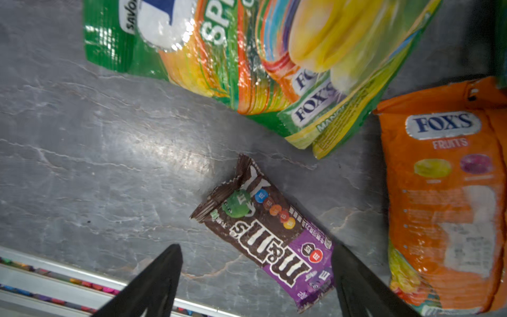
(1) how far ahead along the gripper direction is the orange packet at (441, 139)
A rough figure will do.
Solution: 4 cm
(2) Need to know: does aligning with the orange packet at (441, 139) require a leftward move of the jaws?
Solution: no
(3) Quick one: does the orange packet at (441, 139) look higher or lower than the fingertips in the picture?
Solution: higher
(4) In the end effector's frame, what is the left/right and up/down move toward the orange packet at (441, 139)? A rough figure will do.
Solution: 11 cm to the right and 5 cm up
